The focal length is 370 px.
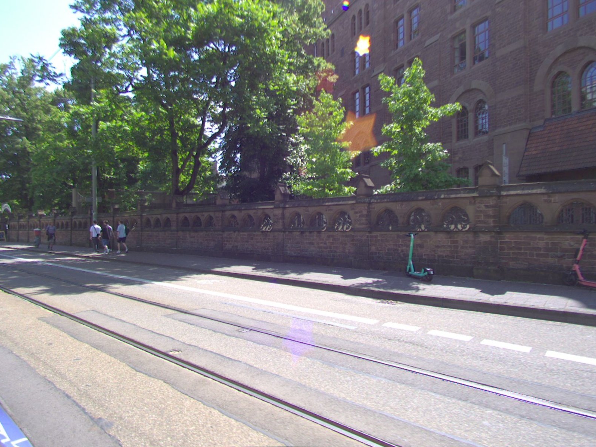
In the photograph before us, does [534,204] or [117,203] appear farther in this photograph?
[117,203]

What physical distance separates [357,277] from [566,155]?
12.2m

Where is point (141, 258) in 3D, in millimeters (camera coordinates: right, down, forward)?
(-7567, 1641, 17713)

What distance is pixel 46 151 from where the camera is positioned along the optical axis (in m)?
36.8

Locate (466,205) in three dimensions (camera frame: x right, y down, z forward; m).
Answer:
(4.34, -0.45, 9.79)

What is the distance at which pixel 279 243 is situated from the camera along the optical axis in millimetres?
13682

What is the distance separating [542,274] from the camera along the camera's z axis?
864cm

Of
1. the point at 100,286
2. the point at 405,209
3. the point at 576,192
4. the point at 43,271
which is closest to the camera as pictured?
the point at 576,192

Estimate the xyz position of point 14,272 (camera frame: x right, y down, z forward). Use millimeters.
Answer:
(-10211, 1727, 13033)

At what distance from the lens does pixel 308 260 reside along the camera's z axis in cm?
1284

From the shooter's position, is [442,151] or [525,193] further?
[442,151]

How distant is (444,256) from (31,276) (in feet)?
41.7

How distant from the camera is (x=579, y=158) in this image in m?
15.6

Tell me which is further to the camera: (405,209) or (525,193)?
(405,209)

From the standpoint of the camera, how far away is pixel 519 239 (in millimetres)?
8957

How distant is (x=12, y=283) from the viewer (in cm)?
1027

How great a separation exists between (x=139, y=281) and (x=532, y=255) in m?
10.2

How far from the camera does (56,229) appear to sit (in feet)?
95.6

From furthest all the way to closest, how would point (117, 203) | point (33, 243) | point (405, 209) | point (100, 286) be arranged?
point (33, 243) > point (117, 203) > point (405, 209) > point (100, 286)

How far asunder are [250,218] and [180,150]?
279 inches

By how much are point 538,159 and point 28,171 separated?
51038 millimetres

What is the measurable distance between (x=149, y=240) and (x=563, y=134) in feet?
66.9

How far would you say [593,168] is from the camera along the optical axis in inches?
635
